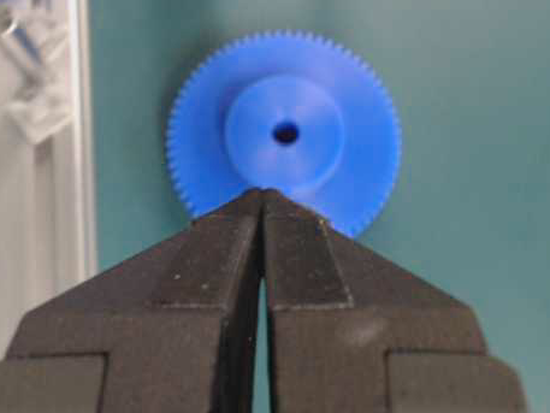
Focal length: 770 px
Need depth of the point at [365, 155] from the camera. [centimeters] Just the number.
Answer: 31.4
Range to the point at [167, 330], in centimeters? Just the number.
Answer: 9.3
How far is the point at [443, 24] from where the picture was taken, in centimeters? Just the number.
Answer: 37.8
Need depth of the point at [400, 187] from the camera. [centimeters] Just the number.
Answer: 34.5
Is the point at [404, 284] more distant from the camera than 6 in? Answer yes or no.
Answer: No.
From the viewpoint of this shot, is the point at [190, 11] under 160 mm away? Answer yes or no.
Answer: No.
